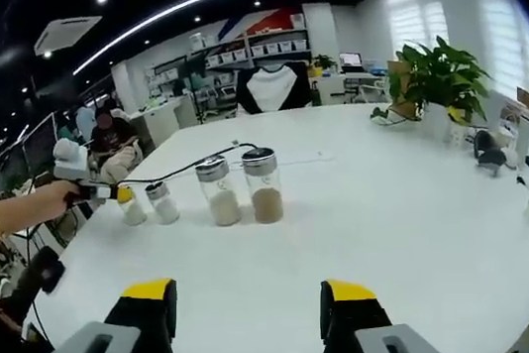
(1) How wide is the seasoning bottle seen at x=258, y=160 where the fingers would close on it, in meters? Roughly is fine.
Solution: 0.05 m.
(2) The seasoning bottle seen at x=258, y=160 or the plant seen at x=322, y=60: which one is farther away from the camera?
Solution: The plant.
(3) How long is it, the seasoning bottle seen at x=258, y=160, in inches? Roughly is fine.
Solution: 5 in.
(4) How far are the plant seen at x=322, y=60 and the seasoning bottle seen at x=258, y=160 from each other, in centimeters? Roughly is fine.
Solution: 314 cm.
